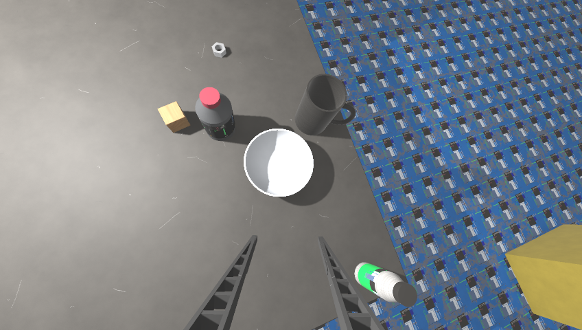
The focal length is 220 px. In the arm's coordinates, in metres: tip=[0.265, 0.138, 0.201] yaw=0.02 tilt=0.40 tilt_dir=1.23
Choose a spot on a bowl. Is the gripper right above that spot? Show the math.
Bowl: at (278, 162)
Spot straight below the gripper: (266, 226)
Gap right in the picture ≈ 0.018 m
Gap up in the picture ≈ 0.127 m
Picture right, in the arm's axes = (cos(yaw), sin(yaw)) = (cos(0.02), sin(0.02)) = (1.000, 0.020)
Picture up, in the arm's axes = (-sin(yaw), cos(yaw)) = (-0.020, 1.000)
Move = gap right × picture right + gap up × picture up = 0.018 × (1.000, 0.020) + 0.127 × (-0.020, 1.000) = (0.015, 0.127) m
Target = tip + move = (0.265, 0.138) + (0.015, 0.127) = (0.280, 0.265) m
Distance to move = √(0.015² + 0.127²) = 0.128 m
Lined up (within 0.02 m)? 0.128 ≥ 0.02, so no
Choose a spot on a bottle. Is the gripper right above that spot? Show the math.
Bottle: at (386, 284)
Spot straight below the gripper: (266, 226)
Gap right in the picture ≈ 0.181 m
Gap up in the picture ≈ -0.081 m
Picture right, in the arm's axes = (cos(yaw), sin(yaw)) = (cos(0.02), sin(0.02)) = (1.000, 0.020)
Picture up, in the arm's axes = (-sin(yaw), cos(yaw)) = (-0.020, 1.000)
Move = gap right × picture right + gap up × picture up = 0.181 × (1.000, 0.020) + (-0.081) × (-0.020, 1.000) = (0.183, -0.077) m
Target = tip + move = (0.265, 0.138) + (0.183, -0.077) = (0.448, 0.061) m
Distance to move = √(0.183² + (-0.077)²) = 0.199 m
Lined up (within 0.02 m)? 0.199 ≥ 0.02, so no
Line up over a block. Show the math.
Block: at (173, 117)
Spot straight below the gripper: (266, 226)
Gap right in the picture ≈ -0.181 m
Gap up in the picture ≈ 0.191 m
Picture right, in the arm's axes = (cos(yaw), sin(yaw)) = (cos(0.02), sin(0.02)) = (1.000, 0.020)
Picture up, in the arm's axes = (-sin(yaw), cos(yaw)) = (-0.020, 1.000)
Move = gap right × picture right + gap up × picture up = -0.181 × (1.000, 0.020) + 0.191 × (-0.020, 1.000) = (-0.185, 0.187) m
Target = tip + move = (0.265, 0.138) + (-0.185, 0.187) = (0.080, 0.325) m
Distance to move = √((-0.185)² + 0.187²) = 0.263 m
Already lined up (within 0.02 m)? 0.263 ≥ 0.02, so no
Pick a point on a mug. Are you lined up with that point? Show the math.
Mug: at (324, 98)
Spot straight below the gripper: (266, 226)
Gap right in the picture ≈ 0.105 m
Gap up in the picture ≈ 0.259 m
Picture right, in the arm's axes = (cos(yaw), sin(yaw)) = (cos(0.02), sin(0.02)) = (1.000, 0.020)
Picture up, in the arm's axes = (-sin(yaw), cos(yaw)) = (-0.020, 1.000)
Move = gap right × picture right + gap up × picture up = 0.105 × (1.000, 0.020) + 0.259 × (-0.020, 1.000) = (0.100, 0.261) m
Target = tip + move = (0.265, 0.138) + (0.100, 0.261) = (0.365, 0.399) m
Distance to move = √(0.100² + 0.261²) = 0.280 m
Lined up (within 0.02 m)? 0.280 ≥ 0.02, so no
